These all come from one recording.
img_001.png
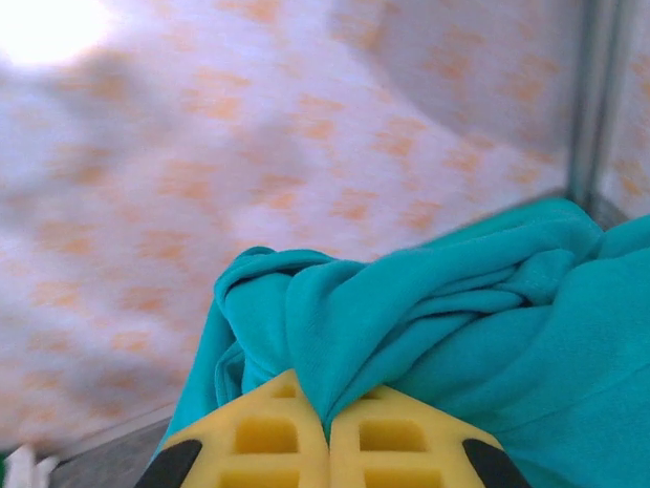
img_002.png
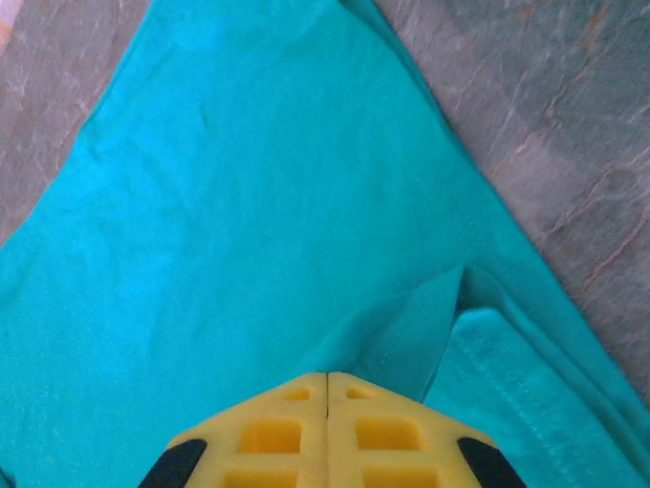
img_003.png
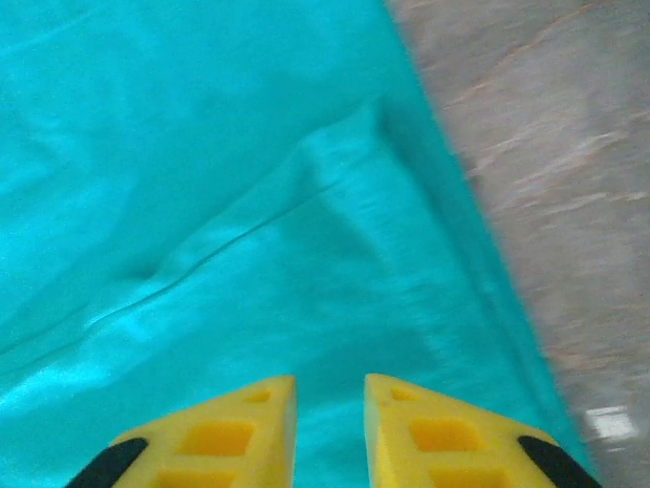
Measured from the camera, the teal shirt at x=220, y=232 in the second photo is 0.196 metres away.
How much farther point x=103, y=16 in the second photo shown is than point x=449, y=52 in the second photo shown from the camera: 0.101 metres.
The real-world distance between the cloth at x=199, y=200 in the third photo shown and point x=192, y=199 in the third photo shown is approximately 0.003 metres.
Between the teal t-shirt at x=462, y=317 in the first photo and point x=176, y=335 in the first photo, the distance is 0.547 metres.
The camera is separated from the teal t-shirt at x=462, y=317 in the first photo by 0.095 metres.
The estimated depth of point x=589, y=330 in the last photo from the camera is 0.110 metres.
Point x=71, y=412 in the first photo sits 0.649 metres from the camera.
